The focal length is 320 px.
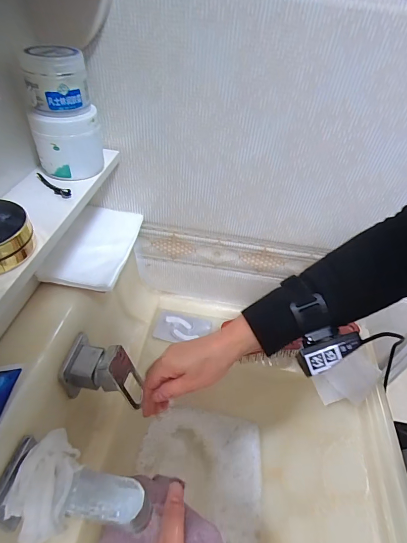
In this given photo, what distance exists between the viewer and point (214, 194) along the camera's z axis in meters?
0.451

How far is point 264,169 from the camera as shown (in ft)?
1.363

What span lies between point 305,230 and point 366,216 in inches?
3.26

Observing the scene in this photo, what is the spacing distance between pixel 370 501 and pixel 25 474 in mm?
413

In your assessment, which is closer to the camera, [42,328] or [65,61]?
[65,61]

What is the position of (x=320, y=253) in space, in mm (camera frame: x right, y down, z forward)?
(183, -28, 495)

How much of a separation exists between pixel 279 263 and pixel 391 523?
363 millimetres

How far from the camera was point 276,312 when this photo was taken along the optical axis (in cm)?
35.6

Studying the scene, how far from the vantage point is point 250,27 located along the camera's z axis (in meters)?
0.317

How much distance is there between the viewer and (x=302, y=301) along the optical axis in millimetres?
343

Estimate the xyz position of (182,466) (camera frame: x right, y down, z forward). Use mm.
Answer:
(-34, 325, 526)

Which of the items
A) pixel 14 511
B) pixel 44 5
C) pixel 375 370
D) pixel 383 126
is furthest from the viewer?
pixel 375 370

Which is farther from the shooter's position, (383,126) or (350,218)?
(350,218)

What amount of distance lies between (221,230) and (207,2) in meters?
0.274

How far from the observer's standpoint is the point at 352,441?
1.527 ft

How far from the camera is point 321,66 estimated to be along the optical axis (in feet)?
1.099

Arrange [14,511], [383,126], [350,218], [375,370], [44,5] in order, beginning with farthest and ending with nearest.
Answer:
[375,370] > [350,218] > [383,126] > [44,5] > [14,511]

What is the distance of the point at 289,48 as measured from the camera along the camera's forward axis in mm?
328

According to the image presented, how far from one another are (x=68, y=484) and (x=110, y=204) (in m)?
0.356

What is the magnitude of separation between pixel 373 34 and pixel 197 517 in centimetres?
53.7

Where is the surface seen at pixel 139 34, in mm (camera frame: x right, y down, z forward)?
(-66, -246, 329)

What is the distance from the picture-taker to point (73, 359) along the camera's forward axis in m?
0.375

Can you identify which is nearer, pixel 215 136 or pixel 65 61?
pixel 65 61
